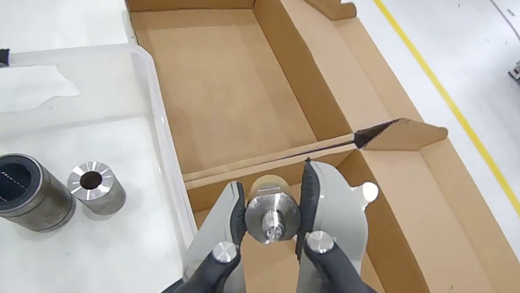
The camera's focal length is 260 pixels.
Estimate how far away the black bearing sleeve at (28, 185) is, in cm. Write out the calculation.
Physical size: about 5.4 cm
Edge pixels: (12, 222), (39, 162)
Size in the image = sqrt((39 - 12)^2 + (222 - 162)^2) = 66 px
Distance from the camera = focal length * physical size / size in the image = 260 * 5.4 / 66 = 21.3 cm
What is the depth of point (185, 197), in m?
0.208
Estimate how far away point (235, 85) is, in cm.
38.5
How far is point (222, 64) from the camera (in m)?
0.392
